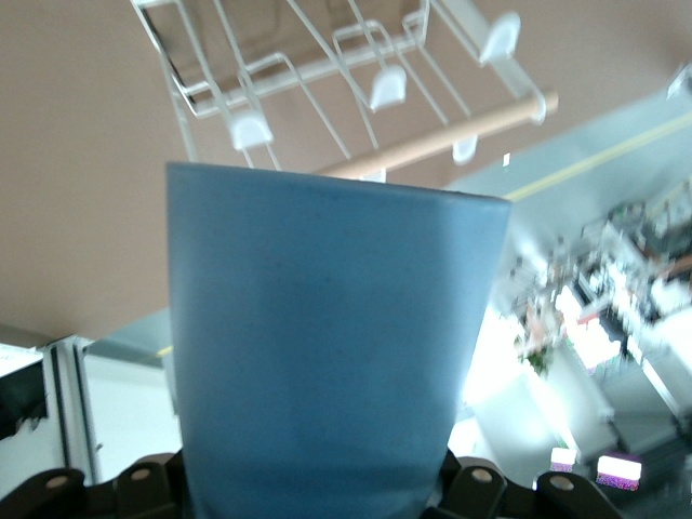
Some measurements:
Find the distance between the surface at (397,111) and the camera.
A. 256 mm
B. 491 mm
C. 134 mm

B

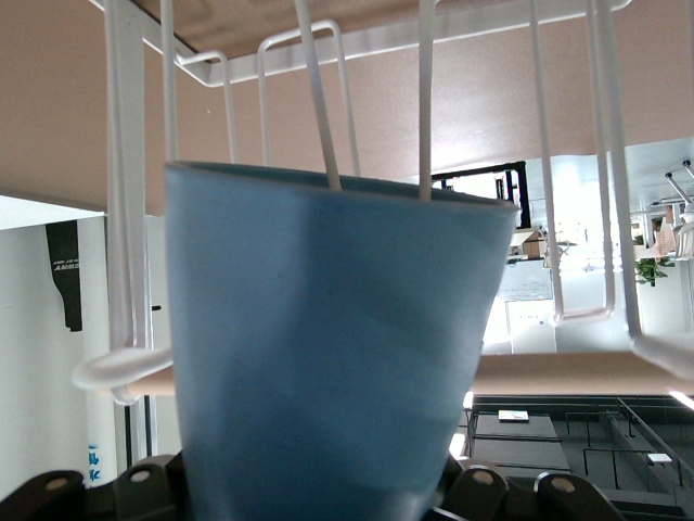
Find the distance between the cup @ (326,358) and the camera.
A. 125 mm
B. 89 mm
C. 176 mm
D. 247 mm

B

